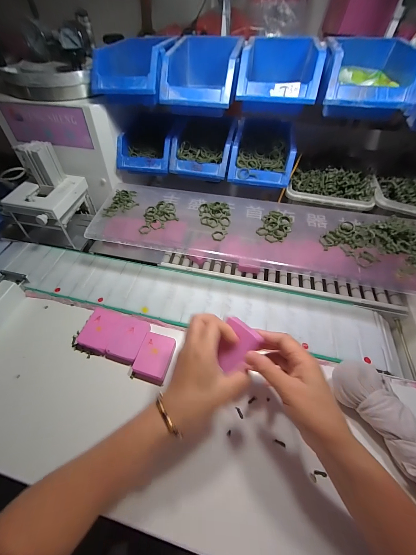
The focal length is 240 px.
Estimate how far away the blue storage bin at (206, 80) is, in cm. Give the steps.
Edge pixels: (160, 74), (236, 74)
Real size ≈ 14.4 cm
Size in the image = 236 − 160 = 76 px
Depth = focal length × real size ÷ size in the image = 240 × 14.4 ÷ 76 = 45.5 cm
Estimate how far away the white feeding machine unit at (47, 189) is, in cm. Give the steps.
Edge pixels: (50, 144), (27, 238)
Real size ≈ 21.7 cm
Size in the image = √((50 − 27)² + (238 − 144)²) = 97 px
Depth = focal length × real size ÷ size in the image = 240 × 21.7 ÷ 97 = 53.7 cm
